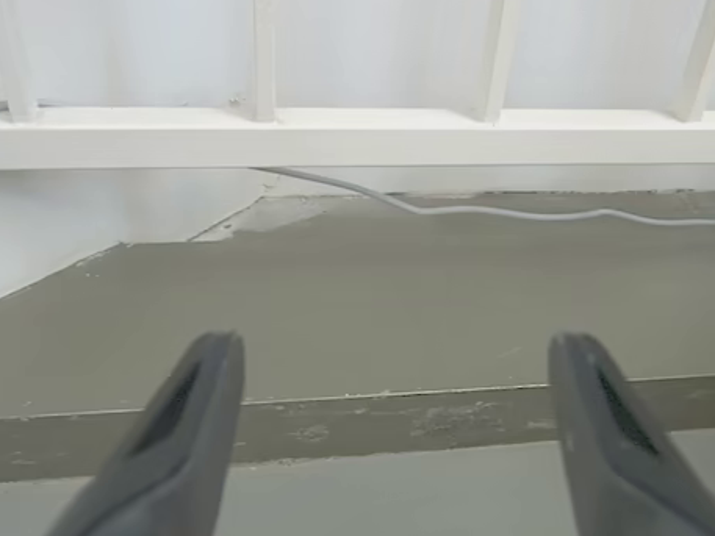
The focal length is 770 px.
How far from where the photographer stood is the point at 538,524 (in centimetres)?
61.9

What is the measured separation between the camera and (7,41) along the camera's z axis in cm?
56.5

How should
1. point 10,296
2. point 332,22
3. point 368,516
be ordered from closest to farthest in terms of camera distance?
point 368,516 → point 10,296 → point 332,22

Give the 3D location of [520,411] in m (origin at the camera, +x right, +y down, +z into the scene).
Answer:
(0.143, 0.126, 0.663)

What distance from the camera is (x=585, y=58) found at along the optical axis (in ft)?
2.95

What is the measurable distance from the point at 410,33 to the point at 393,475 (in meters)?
0.48

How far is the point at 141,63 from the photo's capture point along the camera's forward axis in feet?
2.36

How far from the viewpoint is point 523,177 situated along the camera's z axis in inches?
36.75

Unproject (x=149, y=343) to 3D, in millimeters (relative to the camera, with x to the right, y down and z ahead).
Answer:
(-181, 65, 667)

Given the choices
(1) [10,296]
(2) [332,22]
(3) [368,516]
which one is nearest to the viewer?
(3) [368,516]

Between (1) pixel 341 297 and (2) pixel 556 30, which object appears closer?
(1) pixel 341 297

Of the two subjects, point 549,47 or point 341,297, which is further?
point 549,47

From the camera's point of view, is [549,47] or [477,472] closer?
[477,472]

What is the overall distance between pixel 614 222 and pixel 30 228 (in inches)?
24.60

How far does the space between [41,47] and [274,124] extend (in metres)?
0.20

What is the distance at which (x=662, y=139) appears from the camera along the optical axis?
675 mm

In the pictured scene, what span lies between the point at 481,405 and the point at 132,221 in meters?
0.41

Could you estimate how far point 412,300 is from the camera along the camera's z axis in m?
0.74

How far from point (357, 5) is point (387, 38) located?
5.0cm

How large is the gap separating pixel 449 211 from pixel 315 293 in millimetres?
218

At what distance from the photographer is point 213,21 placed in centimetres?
77.6

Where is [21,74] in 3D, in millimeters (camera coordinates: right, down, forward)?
(-250, -145, 580)

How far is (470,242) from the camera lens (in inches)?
32.68
